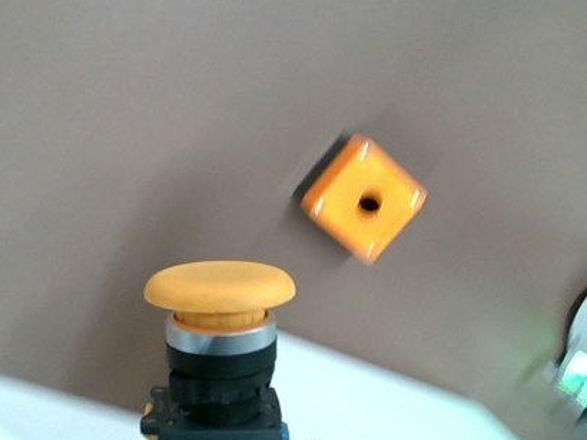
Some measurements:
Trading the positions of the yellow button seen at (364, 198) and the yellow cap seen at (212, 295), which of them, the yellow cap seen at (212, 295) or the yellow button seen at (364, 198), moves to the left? The yellow button
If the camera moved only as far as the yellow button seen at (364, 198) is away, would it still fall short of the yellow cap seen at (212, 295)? No
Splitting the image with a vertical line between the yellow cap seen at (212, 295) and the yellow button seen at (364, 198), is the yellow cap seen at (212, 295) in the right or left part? Left
